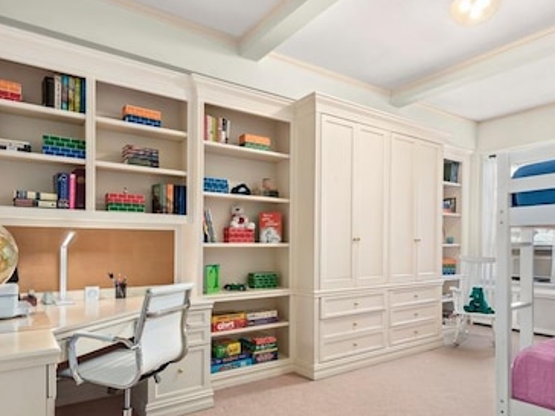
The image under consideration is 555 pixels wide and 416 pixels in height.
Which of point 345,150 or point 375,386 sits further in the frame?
point 345,150

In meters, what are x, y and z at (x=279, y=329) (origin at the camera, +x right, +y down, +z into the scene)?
(0.02, 1.11, 3.52)

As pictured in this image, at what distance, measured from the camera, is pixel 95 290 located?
2.62 meters

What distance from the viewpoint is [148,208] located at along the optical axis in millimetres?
3000

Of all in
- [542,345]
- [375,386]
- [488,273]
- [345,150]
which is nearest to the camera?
[542,345]

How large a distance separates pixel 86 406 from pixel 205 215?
1569 millimetres

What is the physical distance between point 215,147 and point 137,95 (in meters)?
0.66

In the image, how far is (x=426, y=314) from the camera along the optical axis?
4.08 metres

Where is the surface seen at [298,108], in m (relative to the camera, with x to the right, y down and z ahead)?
(0.18, -0.84, 3.55)

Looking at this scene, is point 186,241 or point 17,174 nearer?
point 17,174

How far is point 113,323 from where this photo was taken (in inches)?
82.7

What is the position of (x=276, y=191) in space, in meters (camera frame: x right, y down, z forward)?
(-0.01, -0.14, 3.67)

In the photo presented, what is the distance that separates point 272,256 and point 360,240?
2.69 ft

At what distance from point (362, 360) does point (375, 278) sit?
750 mm

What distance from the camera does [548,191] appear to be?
1.88 metres

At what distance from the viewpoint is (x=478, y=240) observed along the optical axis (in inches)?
213

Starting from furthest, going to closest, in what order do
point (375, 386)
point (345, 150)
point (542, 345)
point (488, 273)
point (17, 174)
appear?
point (488, 273)
point (345, 150)
point (375, 386)
point (17, 174)
point (542, 345)

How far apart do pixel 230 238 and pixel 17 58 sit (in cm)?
180

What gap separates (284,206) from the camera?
3682 mm

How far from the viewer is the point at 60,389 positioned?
2.64 metres

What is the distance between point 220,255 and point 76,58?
173cm

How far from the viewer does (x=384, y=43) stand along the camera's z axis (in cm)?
350
